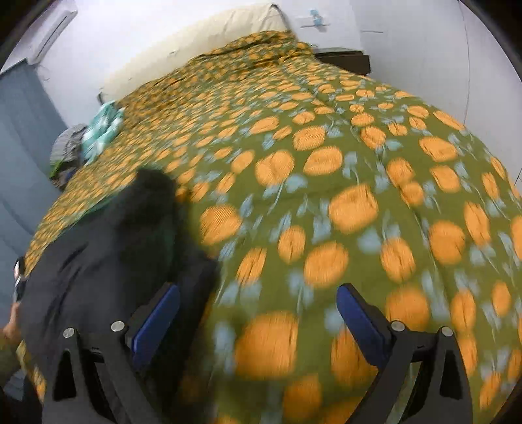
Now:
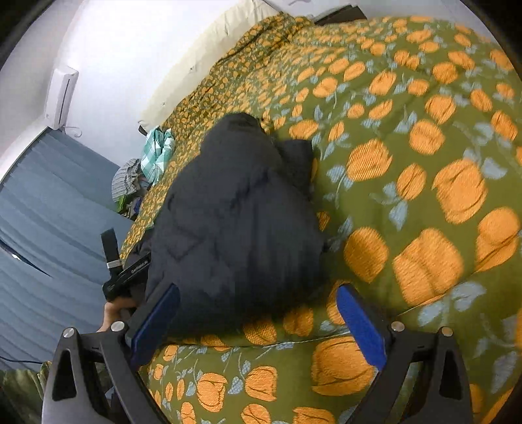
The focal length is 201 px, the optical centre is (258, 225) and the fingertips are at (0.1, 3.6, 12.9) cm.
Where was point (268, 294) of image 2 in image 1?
out of view
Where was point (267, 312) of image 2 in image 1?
out of view
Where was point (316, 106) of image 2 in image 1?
[248, 195]
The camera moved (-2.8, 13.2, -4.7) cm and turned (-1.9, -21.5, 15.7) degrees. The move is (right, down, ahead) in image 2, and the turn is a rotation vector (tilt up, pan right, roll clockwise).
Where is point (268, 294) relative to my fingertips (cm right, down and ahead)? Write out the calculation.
Same point in image 1: out of view, so can't triangulate
Estimated depth ~ 13.1 cm
Right of the camera ~ 0.7 cm
Down from the camera ~ 4.7 cm
From the fingertips = (right, down, depth) - fingertips = (0.7, 4.7, 13.1) - (0.1, 3.6, 12.9) = (0.6, 1.1, 0.2) cm
Between the fingers? maybe
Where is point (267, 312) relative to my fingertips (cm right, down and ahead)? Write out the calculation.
Same point in image 1: out of view, so can't triangulate
Estimated depth ~ 15.2 cm
Right of the camera ~ 0.8 cm
Down from the camera ~ 7.1 cm
From the fingertips = (right, down, depth) - fingertips = (0.8, 7.1, 15.2) - (0.1, 3.6, 12.9) = (0.7, 3.5, 2.3) cm
Between the fingers? no
